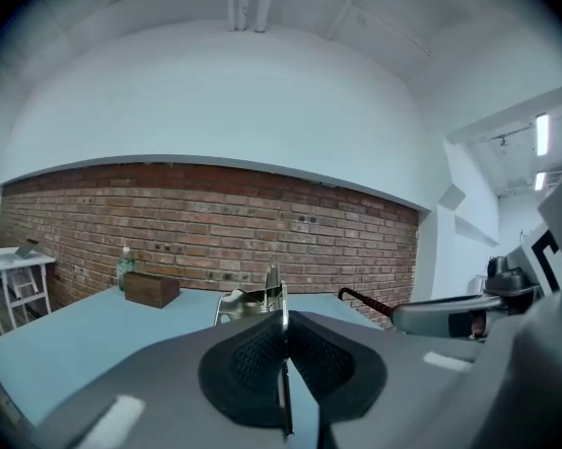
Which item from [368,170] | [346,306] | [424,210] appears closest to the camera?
[346,306]

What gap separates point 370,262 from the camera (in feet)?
3.104

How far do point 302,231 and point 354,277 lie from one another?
0.475 m

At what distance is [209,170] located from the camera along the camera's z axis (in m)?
0.787

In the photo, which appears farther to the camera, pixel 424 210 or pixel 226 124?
pixel 424 210

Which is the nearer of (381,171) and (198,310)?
(198,310)

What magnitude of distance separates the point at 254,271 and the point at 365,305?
0.825m

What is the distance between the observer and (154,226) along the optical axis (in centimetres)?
70.1

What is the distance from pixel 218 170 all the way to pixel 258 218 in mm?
346

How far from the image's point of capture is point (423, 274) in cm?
97.1

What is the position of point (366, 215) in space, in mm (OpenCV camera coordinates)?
(587, -69, 968)

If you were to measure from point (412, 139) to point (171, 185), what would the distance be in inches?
71.89

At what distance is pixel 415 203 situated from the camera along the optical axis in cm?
92.5

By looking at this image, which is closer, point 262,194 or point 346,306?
point 346,306

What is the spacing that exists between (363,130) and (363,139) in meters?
0.080

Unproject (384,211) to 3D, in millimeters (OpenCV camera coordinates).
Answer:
(774, -109, 1010)

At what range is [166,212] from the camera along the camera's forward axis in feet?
2.370

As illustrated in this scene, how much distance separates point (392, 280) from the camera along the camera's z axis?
98.2 cm

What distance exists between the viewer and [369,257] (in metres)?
0.947

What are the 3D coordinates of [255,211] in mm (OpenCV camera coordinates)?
(-139, -72, 819)

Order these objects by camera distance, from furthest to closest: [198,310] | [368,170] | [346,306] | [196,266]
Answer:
[368,170]
[196,266]
[346,306]
[198,310]

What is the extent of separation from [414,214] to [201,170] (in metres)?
1.653

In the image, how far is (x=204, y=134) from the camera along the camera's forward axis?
2.174 feet
